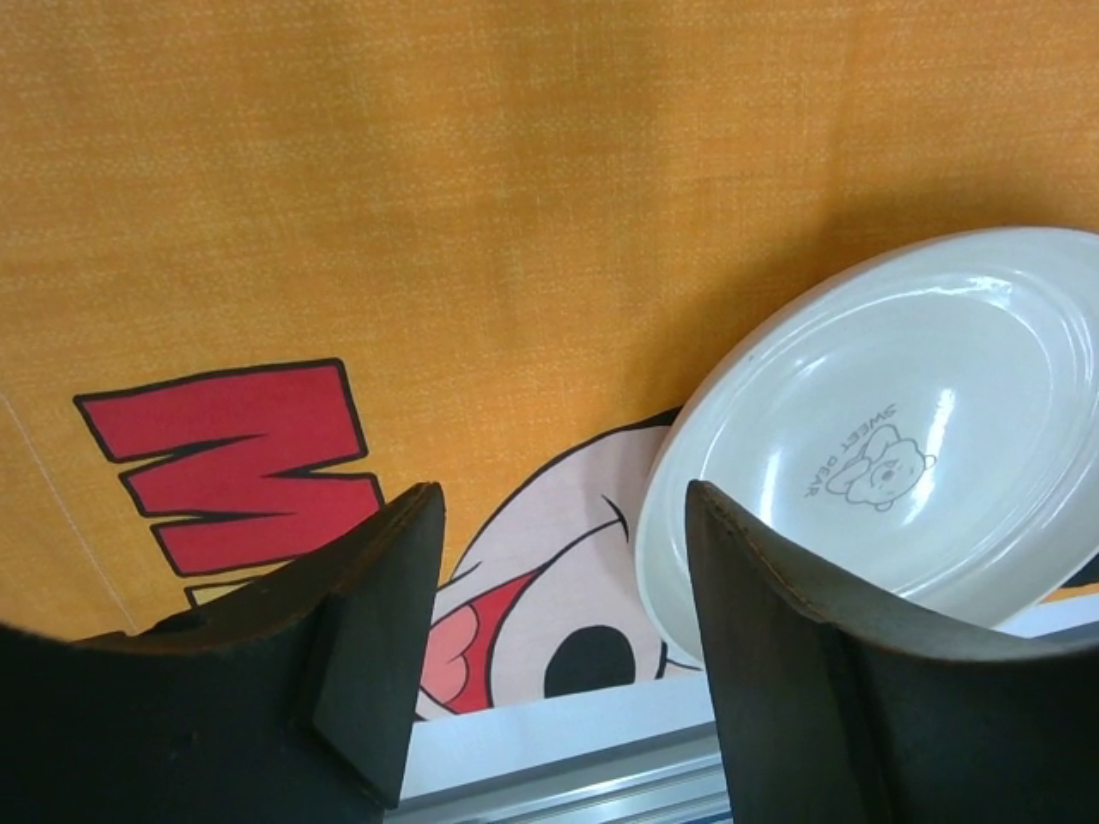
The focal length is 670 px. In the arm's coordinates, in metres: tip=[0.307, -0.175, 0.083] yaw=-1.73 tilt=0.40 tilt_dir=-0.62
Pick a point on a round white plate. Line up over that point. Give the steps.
Round white plate: at (902, 421)
Going straight down, the gripper lands at: (525, 370)
Error right in the image ~ 0.134 m
Error up in the image ~ -0.032 m
Image right, in the arm's axes = (cos(yaw), sin(yaw)) = (cos(-1.73), sin(-1.73)) = (-0.159, -0.987)
Image up, in the arm's axes = (-sin(yaw), cos(yaw)) = (0.987, -0.159)
Move = error right * image right + error up * image up = 0.134 * (-0.159, -0.987) + (-0.032) * (0.987, -0.159) = (-0.053, -0.127) m
New position = tip + move = (0.307, -0.175) + (-0.053, -0.127) = (0.254, -0.302) m
Distance to move = sqrt((-0.053)**2 + (-0.127)**2) = 0.138 m
Lined up already (within 0.02 m)? 0.138 >= 0.02, so no
